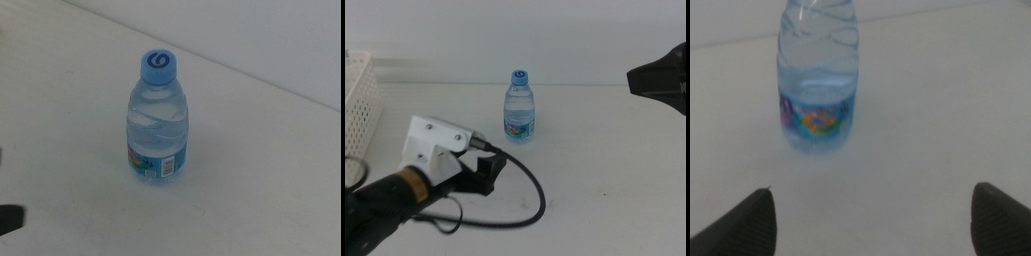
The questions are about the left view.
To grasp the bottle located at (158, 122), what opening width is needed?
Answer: ~59 millimeters
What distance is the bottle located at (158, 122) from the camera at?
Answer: ~430 millimeters
